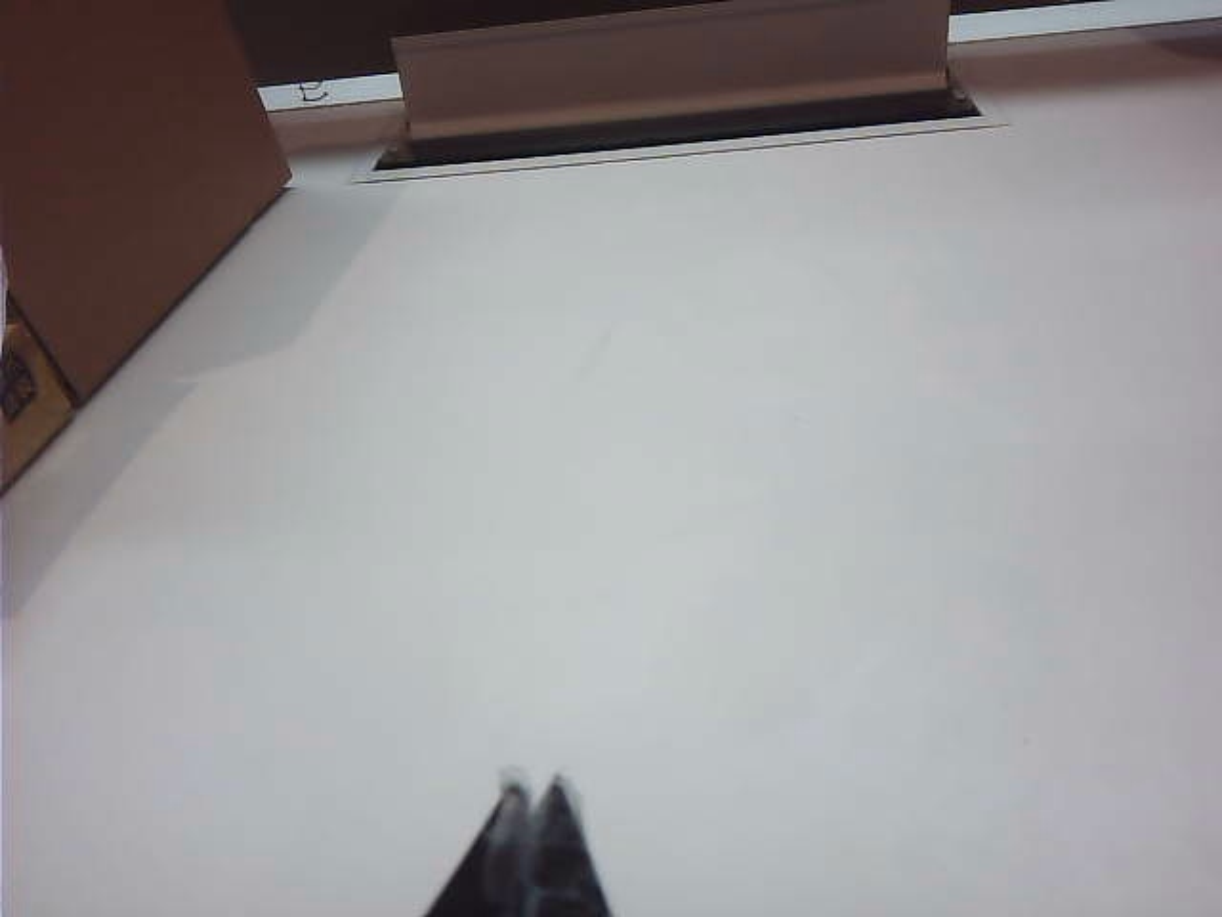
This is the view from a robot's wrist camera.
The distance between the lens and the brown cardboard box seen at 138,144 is 41.4 cm.
